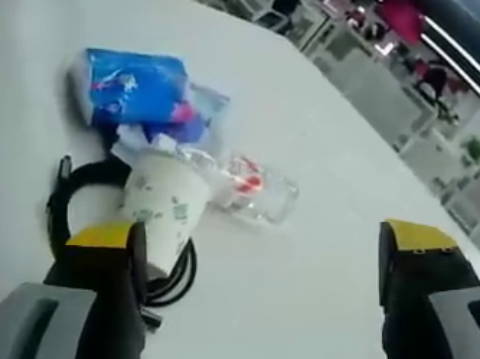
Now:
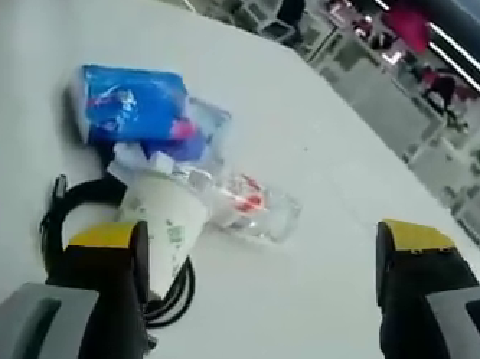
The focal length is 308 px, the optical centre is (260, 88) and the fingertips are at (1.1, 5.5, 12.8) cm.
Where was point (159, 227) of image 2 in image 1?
[165, 204]
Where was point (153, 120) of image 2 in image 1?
[155, 103]
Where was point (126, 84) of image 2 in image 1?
[128, 68]
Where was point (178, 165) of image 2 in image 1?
[180, 146]
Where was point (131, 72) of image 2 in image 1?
[134, 56]
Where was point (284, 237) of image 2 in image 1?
[281, 218]
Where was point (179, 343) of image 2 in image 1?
[181, 325]
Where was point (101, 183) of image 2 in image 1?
[105, 165]
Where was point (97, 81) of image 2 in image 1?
[100, 64]
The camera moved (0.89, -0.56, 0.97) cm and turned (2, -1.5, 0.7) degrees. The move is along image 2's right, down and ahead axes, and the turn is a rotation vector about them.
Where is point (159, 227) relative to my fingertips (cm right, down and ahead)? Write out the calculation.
In image 1: (165, 204)
Lens distortion: too large to triangulate
Estimated depth ≈ 18.8 cm
Right of the camera ≈ -7.0 cm
Down from the camera ≈ 9.6 cm
Offset = (right, down, depth) − fingertips = (-7.0, 9.6, 18.8) − (1.1, 5.5, 12.8) = (-8.1, 4.1, 6.0) cm
Between the fingers? no
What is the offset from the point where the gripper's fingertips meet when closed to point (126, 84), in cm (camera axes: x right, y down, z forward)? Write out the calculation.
In image 1: (128, 68)
Lens distortion: too large to triangulate
Estimated depth ≈ 29.9 cm
Right of the camera ≈ -14.0 cm
Down from the camera ≈ -0.4 cm
Offset = (right, down, depth) − fingertips = (-14.0, -0.4, 29.9) − (1.1, 5.5, 12.8) = (-15.1, -5.9, 17.1) cm
Between the fingers? no
